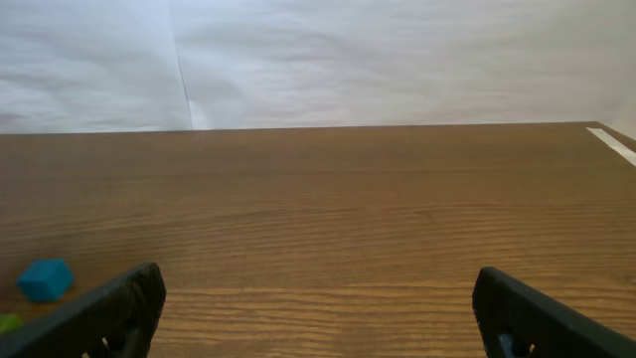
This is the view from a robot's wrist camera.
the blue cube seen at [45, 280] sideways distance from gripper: left by 24.8 centimetres
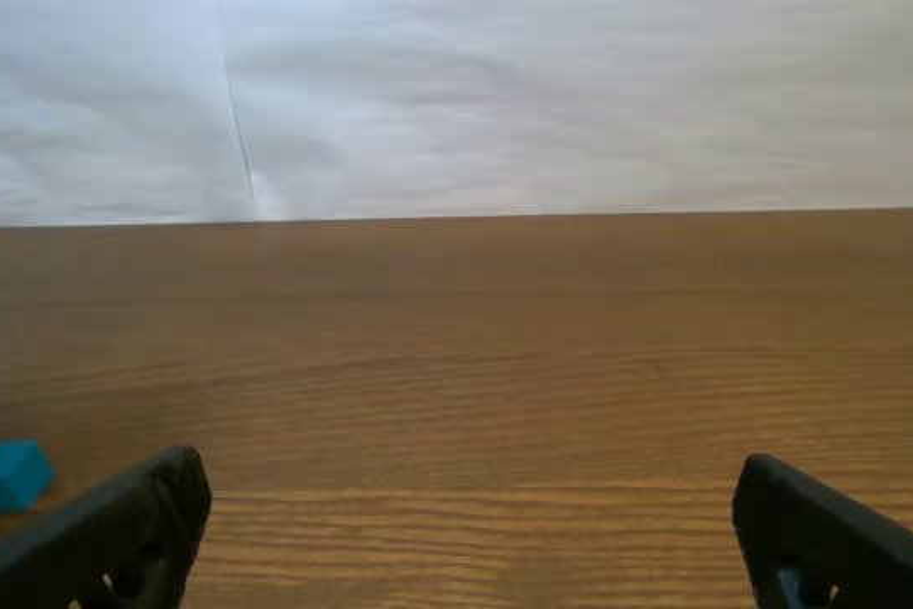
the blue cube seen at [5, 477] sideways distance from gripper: left by 24.8 centimetres
